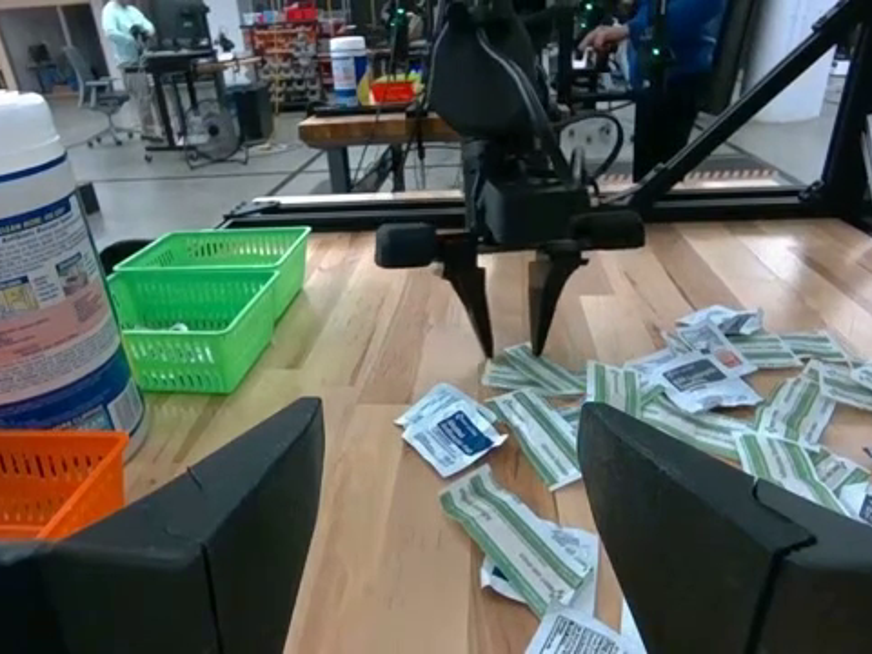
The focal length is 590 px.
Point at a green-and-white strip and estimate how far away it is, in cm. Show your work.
Location: (504, 525)
Endpoints: (456, 483), (571, 598)
Apparent size = sqrt((571 - 456)**2 + (598 - 483)**2) = 163 px
Physical size ~ 8.5 cm
Distance = focal length * physical size / apparent size = 590 * 8.5 / 163 = 30.8 cm
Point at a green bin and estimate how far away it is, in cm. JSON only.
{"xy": [197, 311], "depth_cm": 52.5}
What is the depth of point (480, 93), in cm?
34.0
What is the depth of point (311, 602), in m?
0.270
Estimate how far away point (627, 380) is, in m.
0.405
